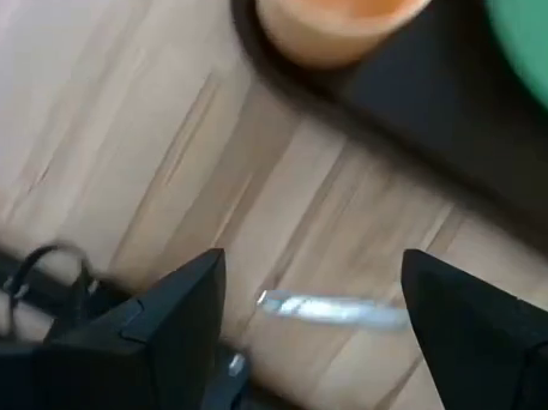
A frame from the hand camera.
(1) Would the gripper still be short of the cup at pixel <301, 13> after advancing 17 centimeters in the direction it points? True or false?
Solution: false
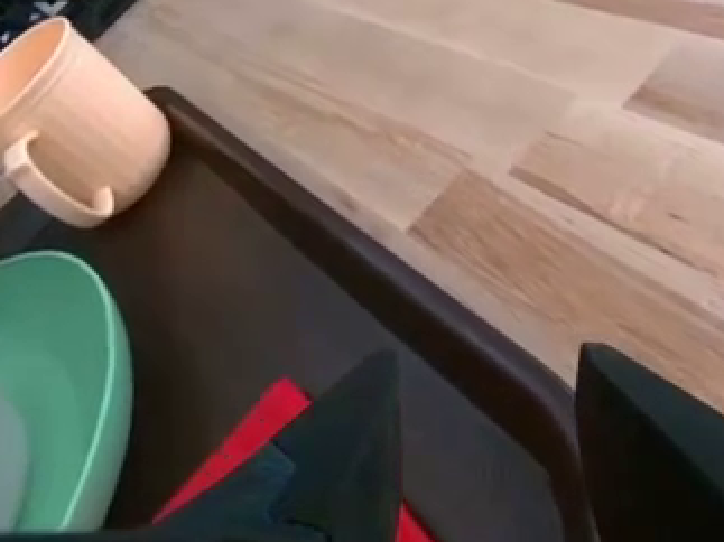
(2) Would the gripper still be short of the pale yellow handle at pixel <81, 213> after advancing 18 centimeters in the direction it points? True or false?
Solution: true
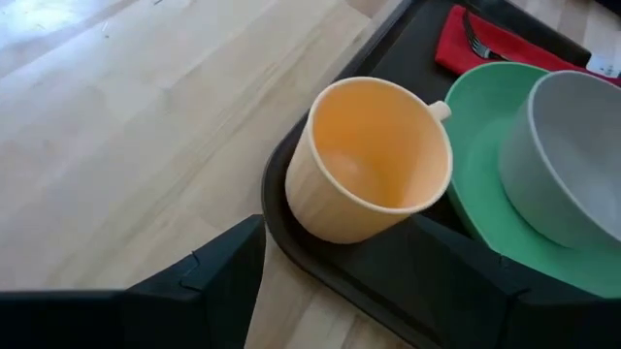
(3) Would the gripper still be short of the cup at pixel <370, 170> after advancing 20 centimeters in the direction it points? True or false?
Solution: false
